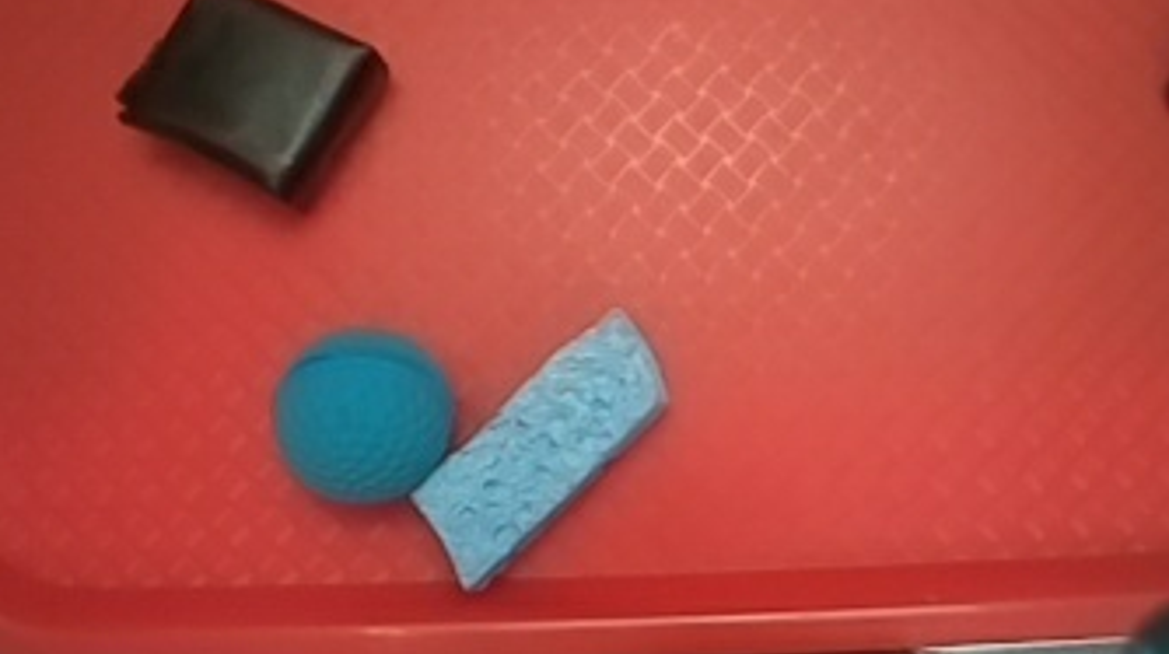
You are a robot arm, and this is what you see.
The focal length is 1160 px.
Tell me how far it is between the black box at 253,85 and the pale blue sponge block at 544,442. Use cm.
10.4 centimeters
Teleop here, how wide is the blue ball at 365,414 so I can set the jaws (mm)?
41 millimeters
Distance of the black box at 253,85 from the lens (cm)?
25.8 centimeters
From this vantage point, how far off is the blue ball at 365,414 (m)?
0.262 meters
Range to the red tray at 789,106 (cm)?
28.6 centimeters
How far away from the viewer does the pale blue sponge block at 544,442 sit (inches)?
10.3 inches
